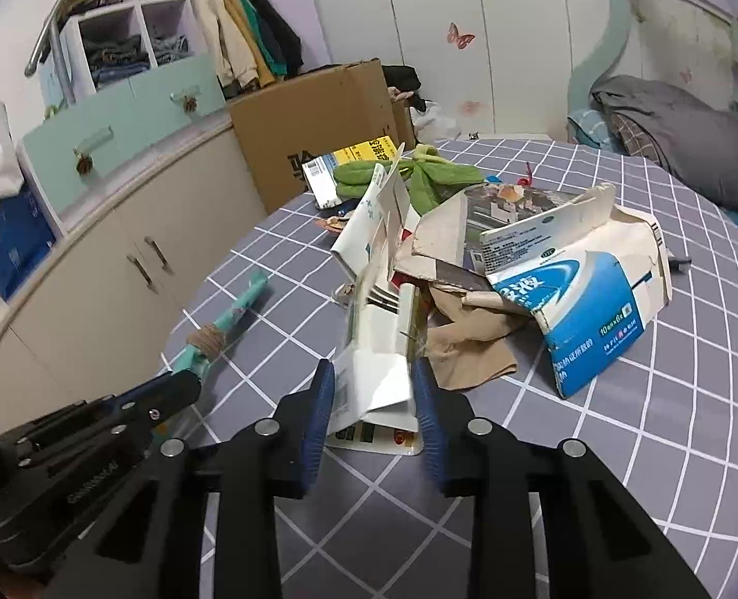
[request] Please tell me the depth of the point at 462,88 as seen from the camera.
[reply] About 116.9 centimetres.
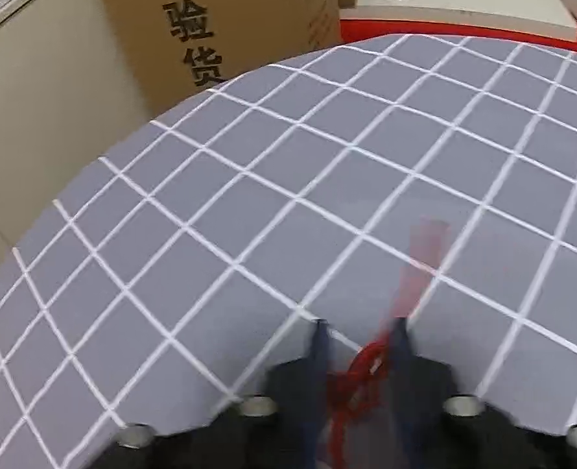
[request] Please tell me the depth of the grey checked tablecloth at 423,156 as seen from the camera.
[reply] About 16.7 centimetres.
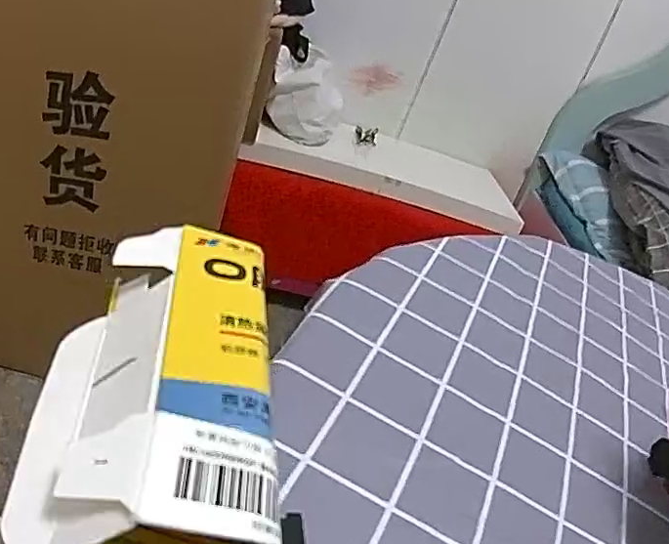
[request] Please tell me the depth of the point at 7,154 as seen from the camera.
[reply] About 79.1 centimetres.
